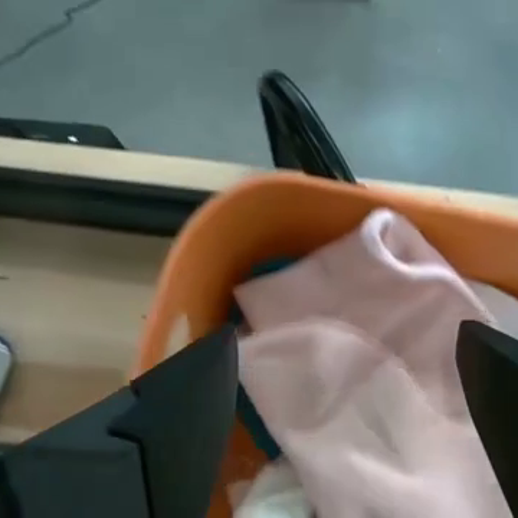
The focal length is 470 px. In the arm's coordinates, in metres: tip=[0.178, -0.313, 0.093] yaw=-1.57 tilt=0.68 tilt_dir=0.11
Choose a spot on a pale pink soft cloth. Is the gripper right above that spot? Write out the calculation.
Pale pink soft cloth: pixel (366, 346)
Spot straight below the gripper: (355, 356)
Error right in the picture: about 0.003 m
Error up in the picture: about 0.003 m
Picture right, in the arm's axes = (cos(yaw), sin(yaw)) = (cos(-1.57), sin(-1.57)) = (0.001, -1.000)
Picture up, in the arm's axes = (-sin(yaw), cos(yaw)) = (1.000, 0.001)
Move = error right * picture right + error up * picture up = 0.003 * (0.001, -1.000) + 0.003 * (1.000, 0.001) = (0.003, -0.003) m
New position = tip + move = (0.178, -0.313) + (0.003, -0.003) = (0.181, -0.316) m
Distance to move = sqrt(0.003^2 + (-0.003)^2) = 0.004 m
Lined up (within 0.02 m)? 0.004 < 0.02, so yes
